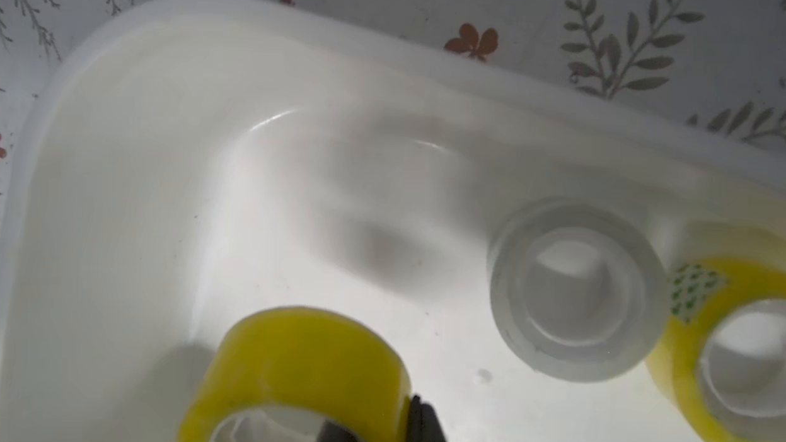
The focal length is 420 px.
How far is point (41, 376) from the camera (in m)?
0.113
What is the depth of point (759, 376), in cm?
12.0
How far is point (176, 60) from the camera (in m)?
0.093
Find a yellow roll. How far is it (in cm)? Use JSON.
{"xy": [297, 371], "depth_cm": 8.4}
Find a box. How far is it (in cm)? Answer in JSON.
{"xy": [114, 89], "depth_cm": 9.3}
